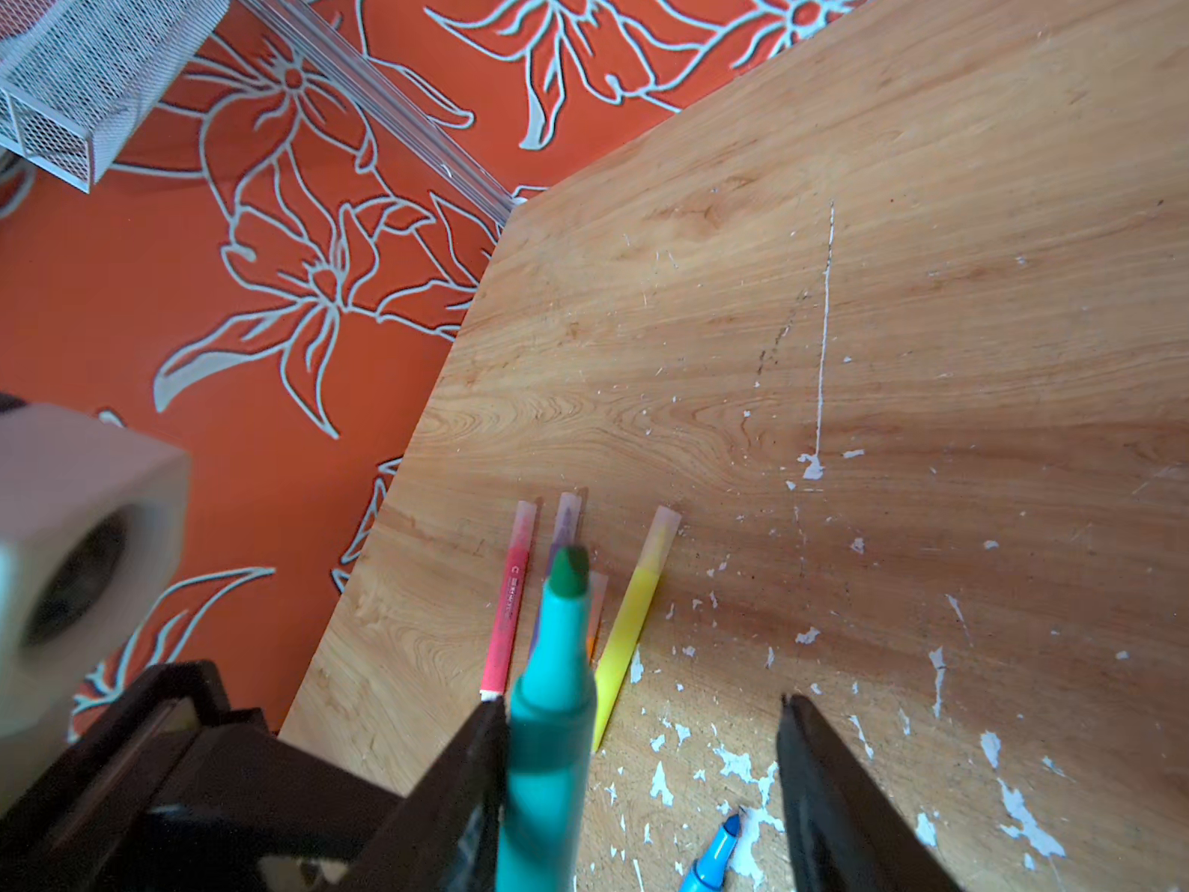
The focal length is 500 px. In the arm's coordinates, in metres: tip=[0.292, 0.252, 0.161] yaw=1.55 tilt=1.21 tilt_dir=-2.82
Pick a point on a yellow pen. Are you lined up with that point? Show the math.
Yellow pen: at (624, 638)
Spot straight below the gripper: (649, 725)
Offset right in the picture ≈ -0.135 m
Offset up in the picture ≈ 0.064 m
Picture right, in the arm's axes = (cos(yaw), sin(yaw)) = (cos(1.55), sin(1.55)) = (0.021, 1.000)
Picture up, in the arm's axes = (-sin(yaw), cos(yaw)) = (-1.000, 0.021)
Move = offset right · picture right + offset up · picture up = -0.135 · (0.021, 1.000) + 0.064 · (-1.000, 0.021) = (-0.067, -0.134) m
Target = tip + move = (0.292, 0.252) + (-0.067, -0.134) = (0.225, 0.118) m
Distance to move = √((-0.067)² + (-0.134)²) = 0.150 m
Lined up (within 0.02 m)? 0.150 ≥ 0.02, so no
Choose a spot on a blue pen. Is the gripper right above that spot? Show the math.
Blue pen: at (708, 869)
Spot straight below the gripper: (649, 725)
Offset right in the picture ≈ -0.083 m, after correcting for the viewing angle (in raw pixels, the point is right of the landing spot)
Offset up in the picture ≈ -0.029 m
Picture right, in the arm's axes = (cos(yaw), sin(yaw)) = (cos(1.55), sin(1.55)) = (0.021, 1.000)
Picture up, in the arm's axes = (-sin(yaw), cos(yaw)) = (-1.000, 0.021)
Move = offset right · picture right + offset up · picture up = -0.083 · (0.021, 1.000) + (-0.029) · (-1.000, 0.021) = (0.027, -0.084) m
Target = tip + move = (0.292, 0.252) + (0.027, -0.084) = (0.319, 0.168) m
Distance to move = √(0.027² + (-0.084)²) = 0.088 m
Lined up (within 0.02 m)? 0.088 ≥ 0.02, so no
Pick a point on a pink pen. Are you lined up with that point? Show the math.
Pink pen: at (508, 604)
Spot straight below the gripper: (649, 725)
Offset right in the picture ≈ -0.247 m
Offset up in the picture ≈ 0.105 m
Picture right, in the arm's axes = (cos(yaw), sin(yaw)) = (cos(1.55), sin(1.55)) = (0.021, 1.000)
Picture up, in the arm's axes = (-sin(yaw), cos(yaw)) = (-1.000, 0.021)
Move = offset right · picture right + offset up · picture up = -0.247 · (0.021, 1.000) + 0.105 · (-1.000, 0.021) = (-0.110, -0.245) m
Target = tip + move = (0.292, 0.252) + (-0.110, -0.245) = (0.182, 0.007) m
Distance to move = √((-0.110)² + (-0.245)²) = 0.269 m
Lined up (within 0.02 m)? 0.269 ≥ 0.02, so no
